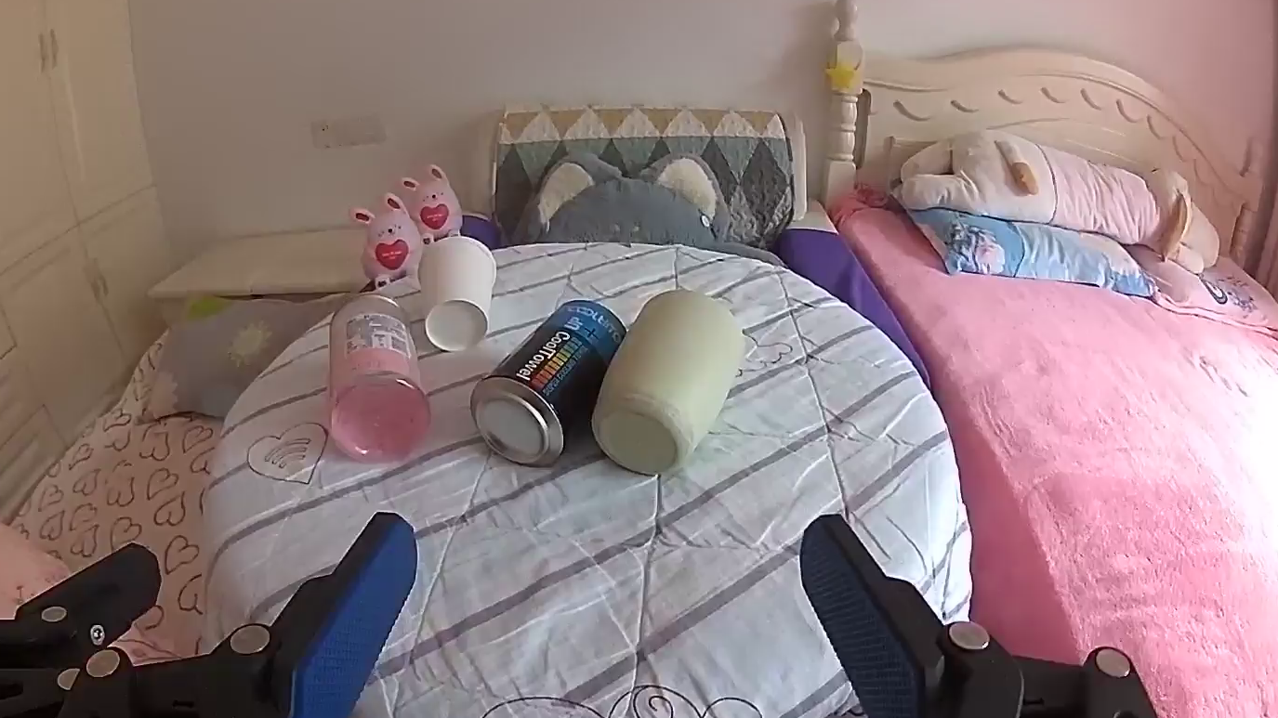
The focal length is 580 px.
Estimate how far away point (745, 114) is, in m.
1.203
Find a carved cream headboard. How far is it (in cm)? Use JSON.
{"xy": [992, 84], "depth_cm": 105.9}
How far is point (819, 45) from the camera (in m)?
1.142
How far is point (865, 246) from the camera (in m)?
1.076
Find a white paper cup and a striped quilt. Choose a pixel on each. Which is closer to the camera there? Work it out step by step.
White paper cup: pixel (455, 269), depth ≈ 46.8 cm
Striped quilt: pixel (610, 663), depth ≈ 23.1 cm
Comparison: 23.1 < 46.8
Closer: striped quilt
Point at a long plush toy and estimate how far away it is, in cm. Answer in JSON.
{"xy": [992, 173], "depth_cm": 98.5}
